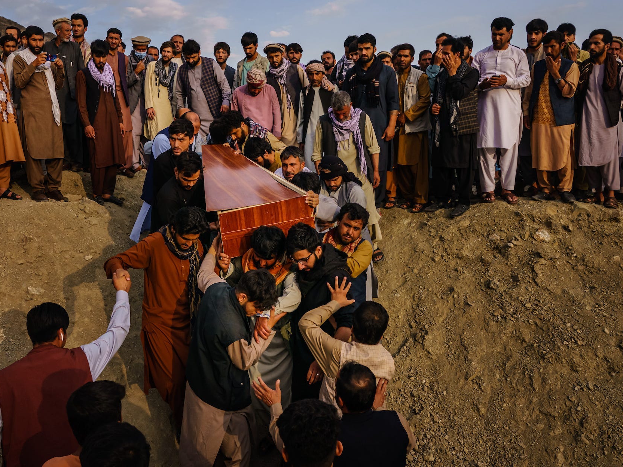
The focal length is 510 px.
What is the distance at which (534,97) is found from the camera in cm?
558

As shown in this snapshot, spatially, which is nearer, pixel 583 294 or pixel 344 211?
pixel 344 211

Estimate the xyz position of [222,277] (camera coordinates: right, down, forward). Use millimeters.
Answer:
(-549, 274, 3118)

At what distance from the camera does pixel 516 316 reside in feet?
14.7

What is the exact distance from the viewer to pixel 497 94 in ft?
17.6

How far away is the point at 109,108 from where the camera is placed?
227 inches

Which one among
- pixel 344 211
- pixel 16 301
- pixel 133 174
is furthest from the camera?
pixel 133 174

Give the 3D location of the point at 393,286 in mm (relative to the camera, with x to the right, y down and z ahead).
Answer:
(783, 515, 5141)

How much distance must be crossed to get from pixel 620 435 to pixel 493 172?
272 cm

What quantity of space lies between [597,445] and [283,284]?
7.67 ft

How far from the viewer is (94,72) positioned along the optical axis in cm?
561

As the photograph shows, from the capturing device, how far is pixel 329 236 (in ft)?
11.7

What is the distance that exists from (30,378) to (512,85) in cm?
498

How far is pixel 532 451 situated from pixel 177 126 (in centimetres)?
346

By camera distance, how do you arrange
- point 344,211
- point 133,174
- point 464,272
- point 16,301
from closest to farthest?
1. point 344,211
2. point 16,301
3. point 464,272
4. point 133,174

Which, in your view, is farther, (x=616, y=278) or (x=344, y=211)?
(x=616, y=278)

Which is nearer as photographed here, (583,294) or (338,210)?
(338,210)

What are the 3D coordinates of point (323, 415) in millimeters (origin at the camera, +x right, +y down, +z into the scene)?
(40, 669, 1897)

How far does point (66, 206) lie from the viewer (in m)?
5.20

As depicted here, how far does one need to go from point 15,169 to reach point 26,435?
183 inches

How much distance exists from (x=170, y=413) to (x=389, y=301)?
89.5 inches

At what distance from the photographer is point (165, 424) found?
3705 mm

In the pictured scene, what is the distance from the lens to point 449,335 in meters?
4.52
